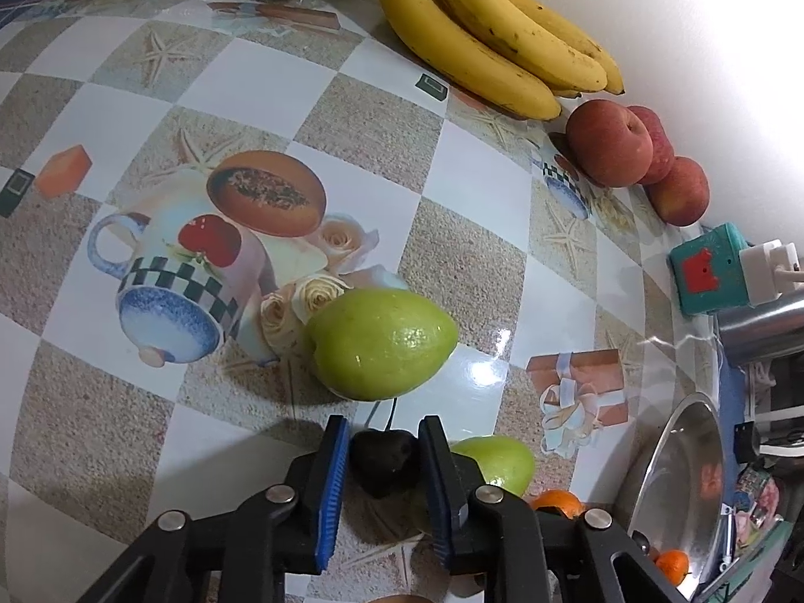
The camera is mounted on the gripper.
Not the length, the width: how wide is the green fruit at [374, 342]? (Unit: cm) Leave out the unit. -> 3.5
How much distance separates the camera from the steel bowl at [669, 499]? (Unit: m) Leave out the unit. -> 0.215
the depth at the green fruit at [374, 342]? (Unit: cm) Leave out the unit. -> 11.1
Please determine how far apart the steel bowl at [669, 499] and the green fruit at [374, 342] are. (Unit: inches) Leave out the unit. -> 12.3
